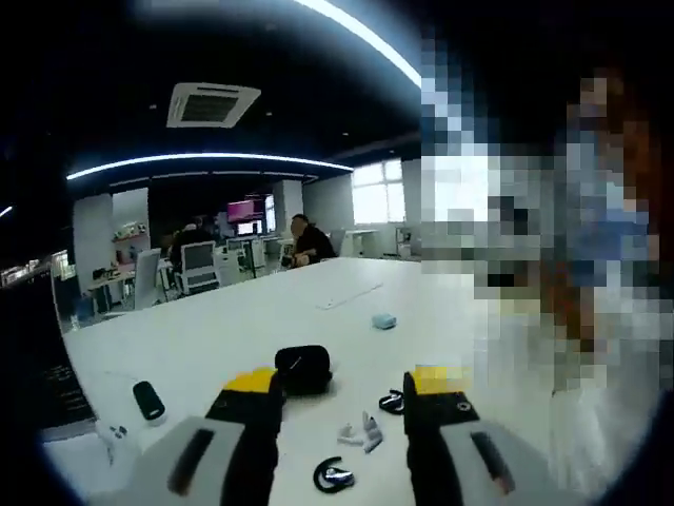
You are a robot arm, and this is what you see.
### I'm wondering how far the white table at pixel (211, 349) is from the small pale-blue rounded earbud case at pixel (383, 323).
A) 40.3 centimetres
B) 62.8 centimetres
A

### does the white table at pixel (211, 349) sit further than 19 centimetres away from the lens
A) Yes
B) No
A

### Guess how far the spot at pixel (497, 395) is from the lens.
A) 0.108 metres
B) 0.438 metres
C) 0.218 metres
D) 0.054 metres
C

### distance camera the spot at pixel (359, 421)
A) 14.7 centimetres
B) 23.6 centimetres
B

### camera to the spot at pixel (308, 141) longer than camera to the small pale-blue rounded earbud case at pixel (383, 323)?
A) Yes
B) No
A

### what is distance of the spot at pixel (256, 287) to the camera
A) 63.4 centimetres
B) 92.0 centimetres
B

